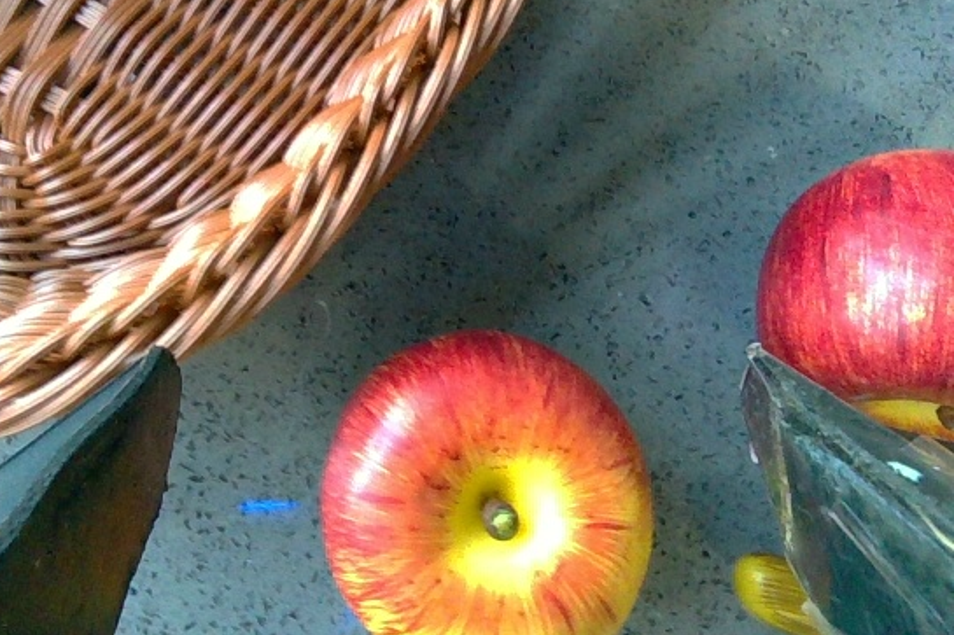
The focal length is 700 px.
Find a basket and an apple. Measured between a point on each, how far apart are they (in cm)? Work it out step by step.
Basket: at (151, 34), depth ≈ 20.4 cm
Apple: at (485, 492), depth ≈ 13.8 cm
Difference across the image ≈ 14.1 cm
Depth difference = 20.4 − 13.8 = 6.6 cm
Total distance = √(difference across the image² + depth difference²) = √(14.1² + 6.6²) = 15.6 cm
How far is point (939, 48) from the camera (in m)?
0.229
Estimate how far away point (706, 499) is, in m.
0.200
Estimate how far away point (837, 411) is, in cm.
8.4
